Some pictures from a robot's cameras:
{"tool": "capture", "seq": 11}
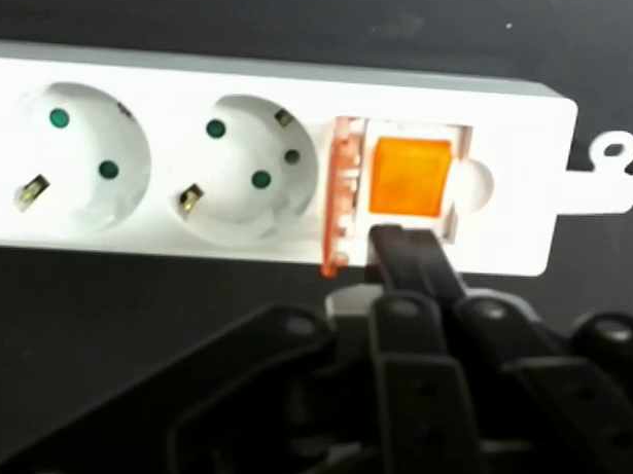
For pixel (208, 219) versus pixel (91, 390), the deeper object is pixel (91, 390).
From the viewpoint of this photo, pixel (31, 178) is 19.9 cm away.
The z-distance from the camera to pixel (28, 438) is 25.3 cm.
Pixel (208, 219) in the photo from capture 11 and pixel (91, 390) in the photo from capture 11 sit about 8.4 cm from each other.
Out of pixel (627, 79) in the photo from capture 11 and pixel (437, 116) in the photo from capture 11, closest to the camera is pixel (437, 116) in the photo from capture 11.
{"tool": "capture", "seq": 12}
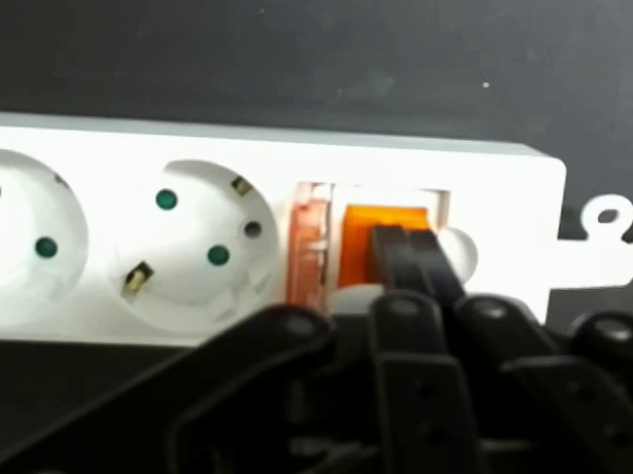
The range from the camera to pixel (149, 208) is 18.3 cm.
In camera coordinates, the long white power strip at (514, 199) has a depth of 17.8 cm.
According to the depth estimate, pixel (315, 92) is 20.3 cm from the camera.
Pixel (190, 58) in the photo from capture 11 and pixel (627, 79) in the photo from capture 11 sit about 13.3 cm from each other.
